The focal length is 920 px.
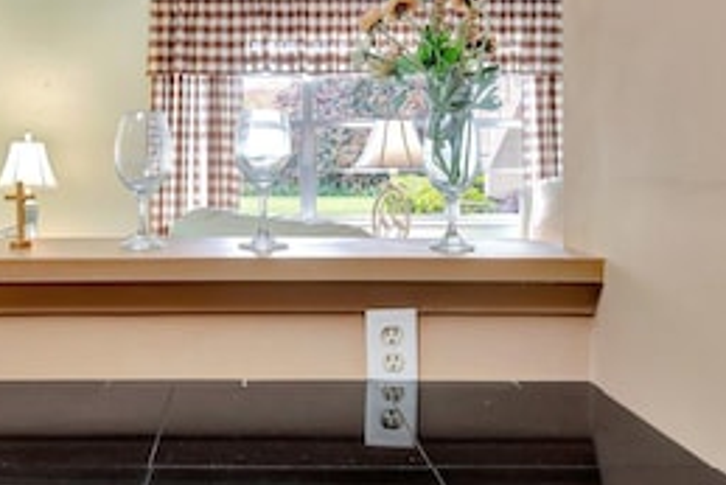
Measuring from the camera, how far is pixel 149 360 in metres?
1.32

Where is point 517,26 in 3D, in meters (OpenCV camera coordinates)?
(0.94, -1.36, 5.79)

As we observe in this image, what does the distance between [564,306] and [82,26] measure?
15.4ft

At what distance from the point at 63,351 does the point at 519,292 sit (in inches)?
26.1

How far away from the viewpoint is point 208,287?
131 centimetres

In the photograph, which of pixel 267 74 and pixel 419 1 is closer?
pixel 419 1

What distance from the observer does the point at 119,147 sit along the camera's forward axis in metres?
1.32

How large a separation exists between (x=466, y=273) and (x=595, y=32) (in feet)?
1.26

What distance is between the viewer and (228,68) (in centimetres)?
554

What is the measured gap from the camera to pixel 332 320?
4.43 feet

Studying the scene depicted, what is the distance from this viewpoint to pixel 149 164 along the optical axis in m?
1.34

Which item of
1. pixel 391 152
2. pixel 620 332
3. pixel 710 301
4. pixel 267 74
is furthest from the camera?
pixel 267 74

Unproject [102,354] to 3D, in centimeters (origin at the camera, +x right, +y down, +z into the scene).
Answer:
(-38, 16, 131)

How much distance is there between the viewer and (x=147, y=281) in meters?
1.27

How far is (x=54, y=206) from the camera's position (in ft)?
18.0

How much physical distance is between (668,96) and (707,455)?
1.30ft

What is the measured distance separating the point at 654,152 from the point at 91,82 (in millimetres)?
4825

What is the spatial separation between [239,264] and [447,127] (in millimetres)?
382

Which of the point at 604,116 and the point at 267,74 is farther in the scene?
the point at 267,74

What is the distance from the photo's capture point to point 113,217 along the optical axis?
18.1 ft

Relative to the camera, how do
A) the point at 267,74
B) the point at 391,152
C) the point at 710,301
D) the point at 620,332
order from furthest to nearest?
the point at 267,74 → the point at 391,152 → the point at 620,332 → the point at 710,301

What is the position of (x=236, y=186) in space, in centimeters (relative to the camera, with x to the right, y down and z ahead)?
(-80, -36, 566)
